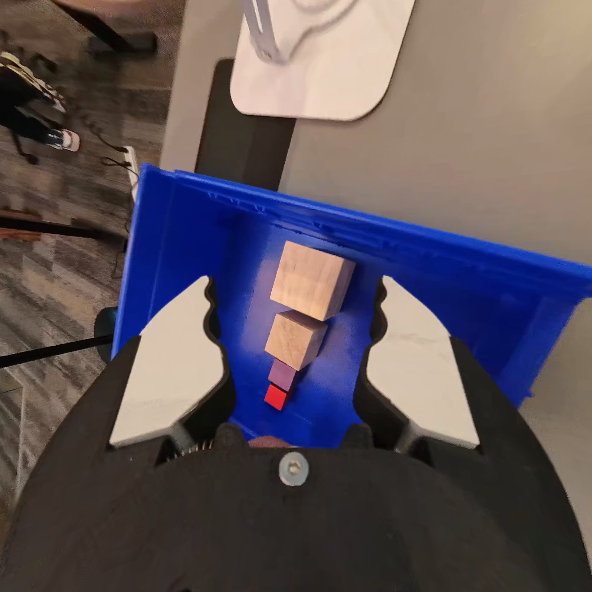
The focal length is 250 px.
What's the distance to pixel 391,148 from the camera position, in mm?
212
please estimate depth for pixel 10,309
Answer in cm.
218
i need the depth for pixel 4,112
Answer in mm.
1375
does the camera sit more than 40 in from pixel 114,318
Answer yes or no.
yes
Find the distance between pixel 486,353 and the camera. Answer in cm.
18
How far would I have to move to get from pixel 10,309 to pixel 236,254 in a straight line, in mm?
3084
